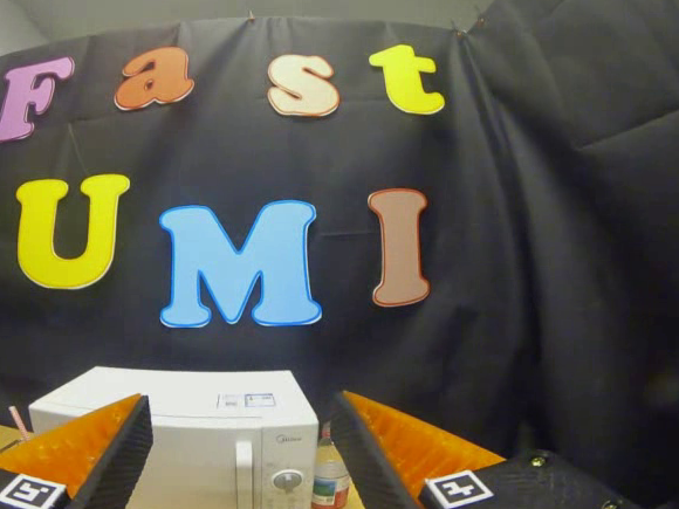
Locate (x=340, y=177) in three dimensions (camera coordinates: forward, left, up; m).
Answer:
(0.843, -0.006, 0.196)

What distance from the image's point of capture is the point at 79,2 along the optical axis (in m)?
1.260

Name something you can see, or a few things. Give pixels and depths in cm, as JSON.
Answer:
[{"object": "white microwave", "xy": [203, 449], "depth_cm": 38.6}, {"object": "small bottle", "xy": [329, 485], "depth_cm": 43.8}]

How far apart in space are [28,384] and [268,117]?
0.932 metres

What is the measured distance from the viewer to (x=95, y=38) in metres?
0.795

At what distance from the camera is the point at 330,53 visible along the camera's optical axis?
2.955 ft

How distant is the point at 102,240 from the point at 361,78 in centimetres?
78.3

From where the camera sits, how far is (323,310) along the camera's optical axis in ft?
2.618

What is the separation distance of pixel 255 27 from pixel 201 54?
0.186 metres

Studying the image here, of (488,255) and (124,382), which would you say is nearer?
(124,382)

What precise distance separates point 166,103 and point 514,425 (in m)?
1.223

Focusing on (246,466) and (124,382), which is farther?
(124,382)

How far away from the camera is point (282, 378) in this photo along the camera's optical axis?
60.3 centimetres

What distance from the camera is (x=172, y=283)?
0.744 meters

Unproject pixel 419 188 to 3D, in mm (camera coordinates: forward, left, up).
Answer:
(872, -192, 171)

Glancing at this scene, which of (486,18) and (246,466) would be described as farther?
(486,18)

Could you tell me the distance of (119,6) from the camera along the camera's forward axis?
1.364m

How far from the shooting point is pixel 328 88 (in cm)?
88.0
